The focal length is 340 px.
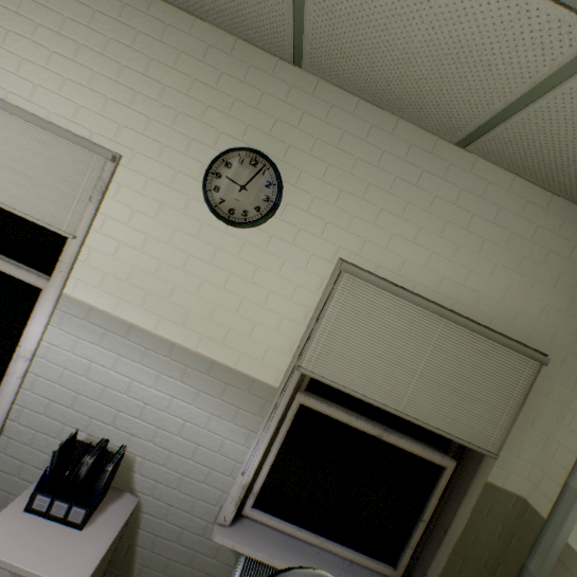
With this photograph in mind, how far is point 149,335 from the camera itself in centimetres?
199

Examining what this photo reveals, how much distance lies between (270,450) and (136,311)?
1162mm

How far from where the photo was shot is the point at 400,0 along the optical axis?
112 centimetres

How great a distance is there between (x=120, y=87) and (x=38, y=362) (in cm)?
162

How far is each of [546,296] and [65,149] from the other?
2.84 meters

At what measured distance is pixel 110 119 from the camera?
6.21ft

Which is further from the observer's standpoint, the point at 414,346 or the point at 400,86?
the point at 414,346

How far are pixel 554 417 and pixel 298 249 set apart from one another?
1.84 metres

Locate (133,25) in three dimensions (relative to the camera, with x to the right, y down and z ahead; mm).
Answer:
(-843, -1442, 1850)

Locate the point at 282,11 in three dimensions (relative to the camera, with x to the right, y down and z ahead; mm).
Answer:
(-25, -1221, 1451)

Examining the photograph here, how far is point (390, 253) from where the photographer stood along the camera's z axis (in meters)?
1.93

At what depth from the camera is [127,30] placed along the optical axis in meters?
1.85

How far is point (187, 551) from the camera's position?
210cm

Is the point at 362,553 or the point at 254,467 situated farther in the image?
the point at 362,553

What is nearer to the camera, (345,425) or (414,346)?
(414,346)

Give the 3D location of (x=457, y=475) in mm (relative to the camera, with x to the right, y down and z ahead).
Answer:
(1067, 1171, 2118)

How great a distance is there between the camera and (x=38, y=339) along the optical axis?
1983mm

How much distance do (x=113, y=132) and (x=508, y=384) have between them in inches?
104

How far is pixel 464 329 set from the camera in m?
1.90

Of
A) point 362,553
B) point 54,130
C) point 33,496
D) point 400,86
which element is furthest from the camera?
point 362,553

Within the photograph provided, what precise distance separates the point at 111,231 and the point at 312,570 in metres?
1.91

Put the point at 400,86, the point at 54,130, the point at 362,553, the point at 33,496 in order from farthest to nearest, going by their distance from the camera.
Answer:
the point at 362,553 > the point at 54,130 > the point at 33,496 > the point at 400,86

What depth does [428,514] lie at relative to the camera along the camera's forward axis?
217 centimetres
